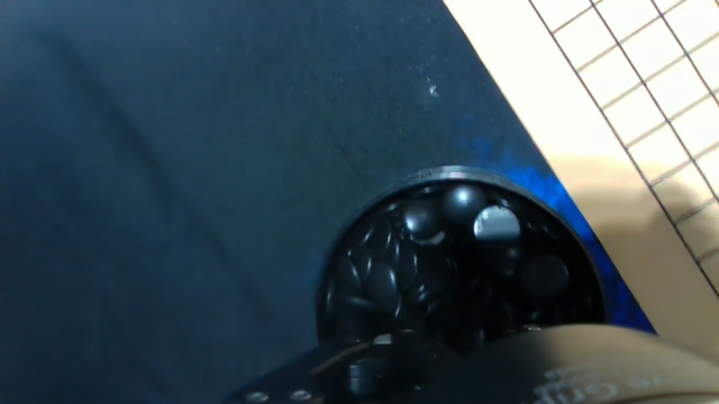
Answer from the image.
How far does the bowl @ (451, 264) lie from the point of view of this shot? 9.2 inches
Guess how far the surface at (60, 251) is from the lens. 12.2 inches
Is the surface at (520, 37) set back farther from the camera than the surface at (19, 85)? No
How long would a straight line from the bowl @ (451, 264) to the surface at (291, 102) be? 4.9 inches
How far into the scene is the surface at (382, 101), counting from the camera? 10.7 inches
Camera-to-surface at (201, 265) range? 11.7 inches
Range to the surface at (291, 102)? 11.0 inches
